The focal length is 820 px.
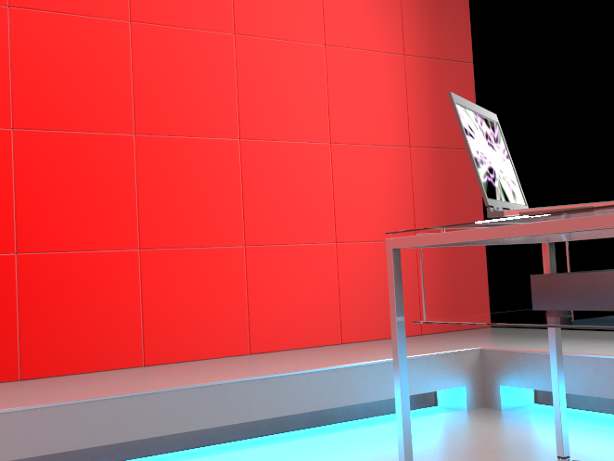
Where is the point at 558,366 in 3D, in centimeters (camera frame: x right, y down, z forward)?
(68, 37, 219)

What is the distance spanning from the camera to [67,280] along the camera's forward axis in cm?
342

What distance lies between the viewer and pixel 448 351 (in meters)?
3.39

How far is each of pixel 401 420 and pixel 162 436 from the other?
4.25ft

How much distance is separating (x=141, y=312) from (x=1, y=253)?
615mm

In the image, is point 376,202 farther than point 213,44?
Yes

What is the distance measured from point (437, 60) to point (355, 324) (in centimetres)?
154

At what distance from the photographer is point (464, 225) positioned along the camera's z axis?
5.71 ft

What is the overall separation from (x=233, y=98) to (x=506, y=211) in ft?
7.78

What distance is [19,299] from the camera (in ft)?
10.9

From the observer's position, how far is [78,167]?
3474 mm

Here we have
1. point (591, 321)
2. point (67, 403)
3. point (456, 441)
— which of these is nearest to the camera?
point (591, 321)

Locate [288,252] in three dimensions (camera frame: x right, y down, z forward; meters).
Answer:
(-0.09, 0.11, 3.94)

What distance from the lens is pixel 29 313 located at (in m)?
3.33

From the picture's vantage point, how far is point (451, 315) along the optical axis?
4.42 m

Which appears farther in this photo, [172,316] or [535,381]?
[172,316]

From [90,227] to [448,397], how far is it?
167cm

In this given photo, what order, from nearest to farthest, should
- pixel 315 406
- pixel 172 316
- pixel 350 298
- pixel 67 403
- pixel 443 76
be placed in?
1. pixel 67 403
2. pixel 315 406
3. pixel 172 316
4. pixel 350 298
5. pixel 443 76

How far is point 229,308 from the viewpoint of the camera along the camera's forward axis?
3770 mm

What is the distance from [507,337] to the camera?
3890mm

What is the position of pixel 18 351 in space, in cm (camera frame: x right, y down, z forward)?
(-113, 47, 330)

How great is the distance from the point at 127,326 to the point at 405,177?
5.45 ft

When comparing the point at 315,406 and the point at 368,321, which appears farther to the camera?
the point at 368,321
